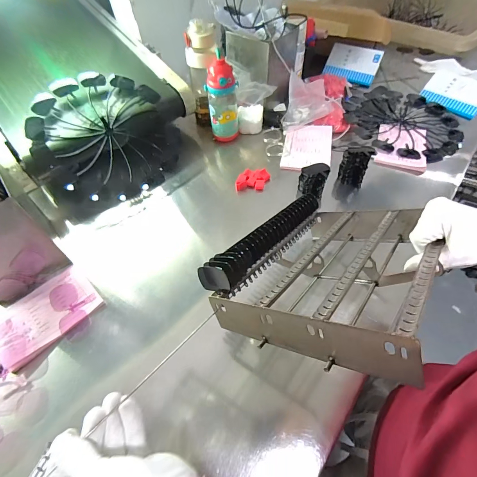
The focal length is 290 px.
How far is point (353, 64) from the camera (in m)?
0.991
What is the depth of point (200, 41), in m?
0.690
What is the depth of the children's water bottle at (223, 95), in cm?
76.9
